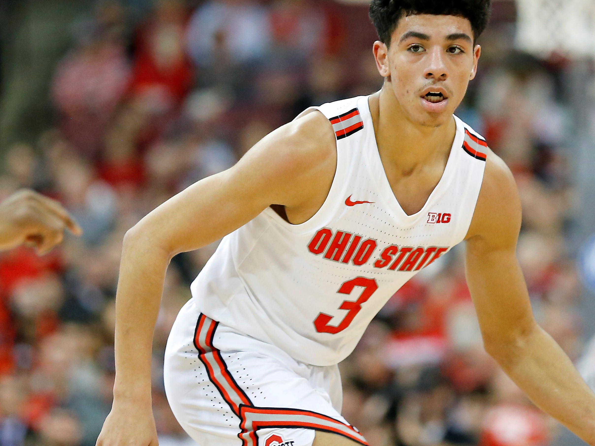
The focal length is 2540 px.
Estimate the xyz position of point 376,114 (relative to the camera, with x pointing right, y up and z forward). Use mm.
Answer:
(244, 337, 7879)

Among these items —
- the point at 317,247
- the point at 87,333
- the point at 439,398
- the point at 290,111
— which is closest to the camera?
the point at 317,247

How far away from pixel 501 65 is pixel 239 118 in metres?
2.75

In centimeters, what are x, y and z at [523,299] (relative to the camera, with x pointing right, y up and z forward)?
(74, -25, 833)

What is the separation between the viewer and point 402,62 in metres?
7.45

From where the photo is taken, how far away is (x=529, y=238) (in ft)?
68.5

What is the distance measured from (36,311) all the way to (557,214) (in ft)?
14.7

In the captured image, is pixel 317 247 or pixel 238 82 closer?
pixel 317 247

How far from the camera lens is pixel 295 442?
7189 mm

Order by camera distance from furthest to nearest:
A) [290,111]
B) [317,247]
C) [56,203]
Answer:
[290,111] → [56,203] → [317,247]

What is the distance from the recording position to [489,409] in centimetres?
1706

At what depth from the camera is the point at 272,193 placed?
7251mm

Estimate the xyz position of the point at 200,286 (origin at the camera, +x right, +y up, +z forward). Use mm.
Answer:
(-312, -205, 8158)

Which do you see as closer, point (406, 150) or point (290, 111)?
point (406, 150)

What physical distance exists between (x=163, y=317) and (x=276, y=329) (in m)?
11.8

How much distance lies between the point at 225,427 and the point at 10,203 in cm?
161

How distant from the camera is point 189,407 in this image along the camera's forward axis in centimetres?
781

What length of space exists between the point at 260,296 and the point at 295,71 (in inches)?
760

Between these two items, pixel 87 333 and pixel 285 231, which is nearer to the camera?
pixel 285 231

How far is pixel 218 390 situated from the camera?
302 inches

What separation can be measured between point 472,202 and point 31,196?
177 centimetres

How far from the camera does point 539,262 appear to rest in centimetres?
2034

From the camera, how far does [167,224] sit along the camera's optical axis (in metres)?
7.12
